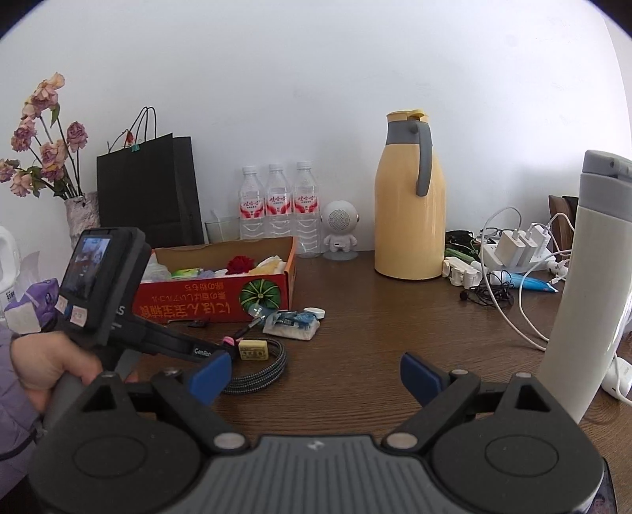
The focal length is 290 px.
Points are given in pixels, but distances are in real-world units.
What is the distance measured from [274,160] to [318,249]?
0.241 m

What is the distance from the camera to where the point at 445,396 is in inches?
2.89

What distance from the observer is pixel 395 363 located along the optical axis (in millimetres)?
306

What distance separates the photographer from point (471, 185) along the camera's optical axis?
0.677 meters

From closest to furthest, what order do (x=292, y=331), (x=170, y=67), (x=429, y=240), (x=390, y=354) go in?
(x=390, y=354)
(x=292, y=331)
(x=429, y=240)
(x=170, y=67)

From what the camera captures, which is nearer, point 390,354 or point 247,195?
point 390,354

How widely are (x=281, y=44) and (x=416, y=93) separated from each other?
1.177 feet

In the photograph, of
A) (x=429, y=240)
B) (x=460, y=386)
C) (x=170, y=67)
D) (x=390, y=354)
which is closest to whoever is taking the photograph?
(x=460, y=386)

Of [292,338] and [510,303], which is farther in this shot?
[510,303]

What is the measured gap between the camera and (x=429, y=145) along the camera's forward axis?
40.2cm

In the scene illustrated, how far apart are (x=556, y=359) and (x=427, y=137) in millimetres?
372

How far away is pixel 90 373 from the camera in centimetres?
15.7

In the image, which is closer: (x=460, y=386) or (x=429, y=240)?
(x=460, y=386)

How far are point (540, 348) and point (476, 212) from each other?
522mm

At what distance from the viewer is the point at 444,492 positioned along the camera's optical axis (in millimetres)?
40

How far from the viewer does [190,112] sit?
0.597m

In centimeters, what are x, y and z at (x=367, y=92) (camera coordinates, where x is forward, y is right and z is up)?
(59.4, 12.1, 46.4)

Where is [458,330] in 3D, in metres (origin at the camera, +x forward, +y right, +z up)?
(0.355, 0.187, -0.061)

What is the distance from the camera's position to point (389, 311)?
42.2 cm

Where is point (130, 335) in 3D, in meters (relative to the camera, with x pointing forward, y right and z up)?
(0.179, -0.135, -0.036)

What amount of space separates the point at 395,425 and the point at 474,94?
2.639 ft

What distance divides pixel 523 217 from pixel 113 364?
97.0cm

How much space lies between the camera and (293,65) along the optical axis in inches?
22.21
